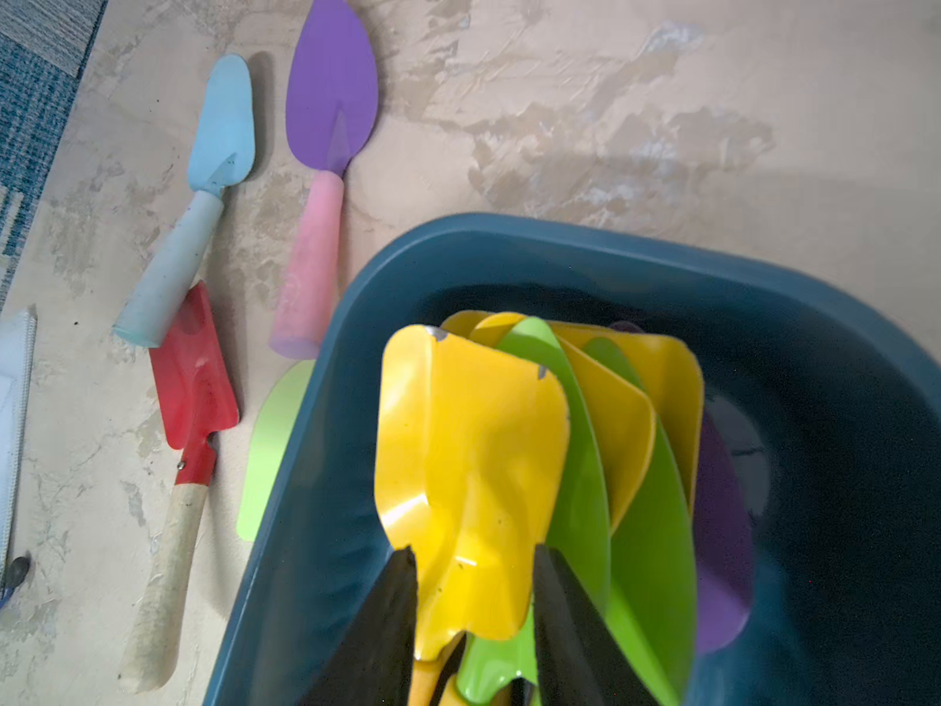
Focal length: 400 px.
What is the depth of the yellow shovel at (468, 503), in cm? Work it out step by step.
True size ~ 8.8 cm
Opposite edges: (460, 633), (479, 344)
Size in pixels = sqrt((479 - 460)**2 + (633 - 344)**2) = 290 px
Distance from the camera = focal length * true size / size in pixels = 400 * 8.8 / 290 = 12.1 cm
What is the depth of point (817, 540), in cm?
11.7
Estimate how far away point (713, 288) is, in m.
0.098
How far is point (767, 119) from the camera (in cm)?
15.5
